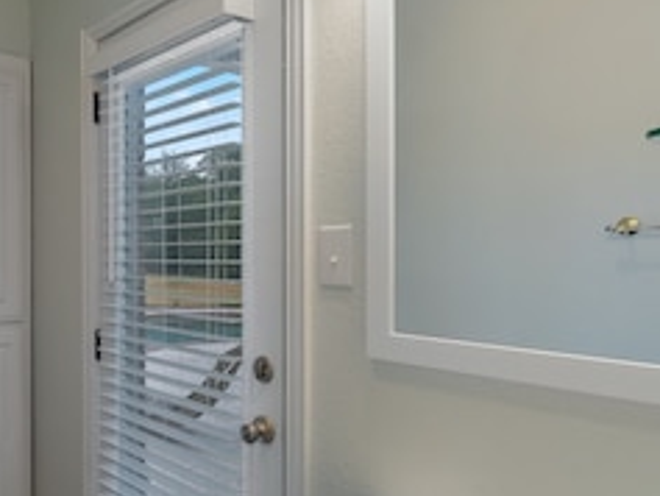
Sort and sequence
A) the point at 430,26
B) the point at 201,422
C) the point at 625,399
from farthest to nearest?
the point at 201,422 → the point at 430,26 → the point at 625,399

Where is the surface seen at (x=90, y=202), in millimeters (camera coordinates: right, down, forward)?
(-766, -145, 1818)

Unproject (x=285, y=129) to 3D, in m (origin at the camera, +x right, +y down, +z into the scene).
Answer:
(-0.12, -0.25, 1.35)

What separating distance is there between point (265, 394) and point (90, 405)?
30.1 inches

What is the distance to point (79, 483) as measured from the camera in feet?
6.21

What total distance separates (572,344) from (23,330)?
1832mm

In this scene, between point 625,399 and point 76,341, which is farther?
point 76,341

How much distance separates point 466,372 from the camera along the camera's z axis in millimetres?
1123

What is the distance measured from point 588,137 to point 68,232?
1.52 metres

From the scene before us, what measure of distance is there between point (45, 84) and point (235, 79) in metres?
1.02

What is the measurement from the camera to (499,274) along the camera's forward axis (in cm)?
113

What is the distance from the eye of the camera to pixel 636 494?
992 millimetres

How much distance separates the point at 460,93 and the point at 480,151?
0.36 feet

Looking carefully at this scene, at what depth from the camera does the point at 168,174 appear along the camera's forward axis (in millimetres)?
1635

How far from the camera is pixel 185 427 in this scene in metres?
1.56

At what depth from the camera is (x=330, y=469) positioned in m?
1.30

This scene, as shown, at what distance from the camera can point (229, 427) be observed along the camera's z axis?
1.46 meters

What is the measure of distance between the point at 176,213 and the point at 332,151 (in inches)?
20.7

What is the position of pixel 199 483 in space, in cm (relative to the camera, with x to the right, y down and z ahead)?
(-35, 60, 153)

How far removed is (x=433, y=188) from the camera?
3.92 feet

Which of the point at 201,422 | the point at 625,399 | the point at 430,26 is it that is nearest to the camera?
the point at 625,399

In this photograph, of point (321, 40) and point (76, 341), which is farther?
point (76, 341)
